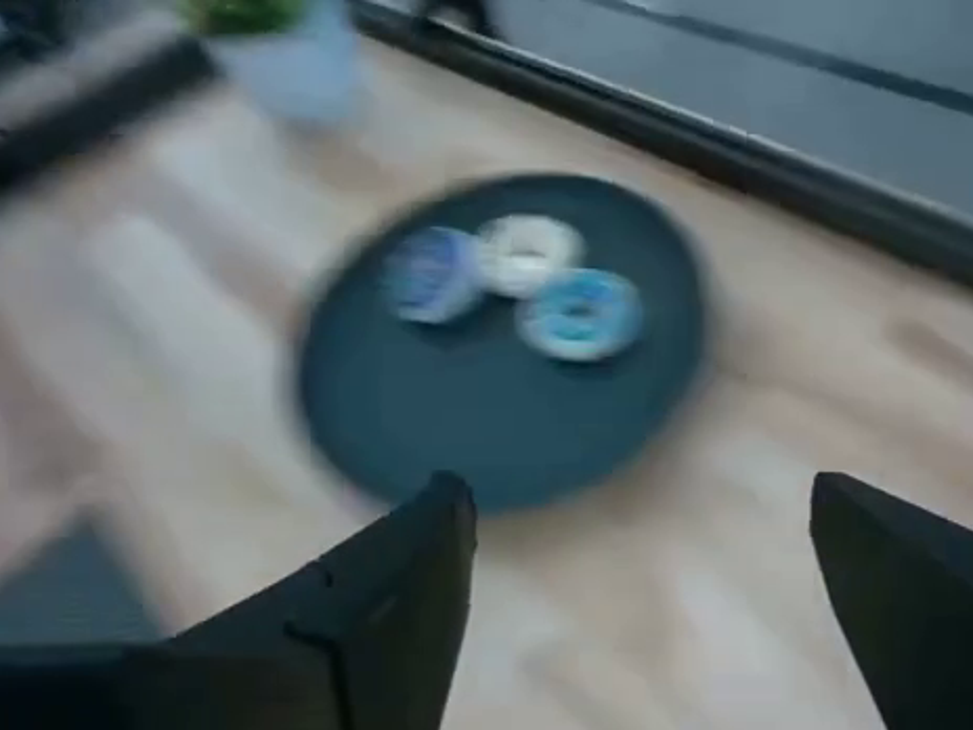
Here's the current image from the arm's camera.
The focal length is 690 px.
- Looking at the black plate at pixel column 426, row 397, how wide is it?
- The black plate at pixel column 426, row 397: about 18.3 cm.
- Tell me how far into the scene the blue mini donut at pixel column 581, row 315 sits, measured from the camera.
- Approximately 30.3 cm.
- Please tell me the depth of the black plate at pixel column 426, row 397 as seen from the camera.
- Somewhere near 31.3 cm.
